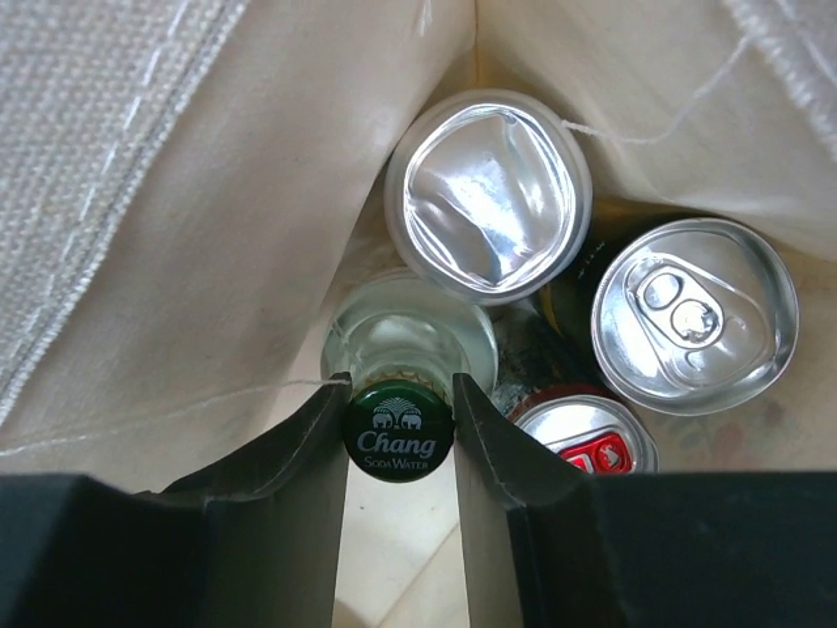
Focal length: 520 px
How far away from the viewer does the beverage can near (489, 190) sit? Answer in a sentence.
That's 5.1 in.
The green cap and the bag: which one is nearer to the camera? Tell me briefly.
The bag, by the look of it.
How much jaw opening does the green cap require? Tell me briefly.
The green cap: about 1.1 in.
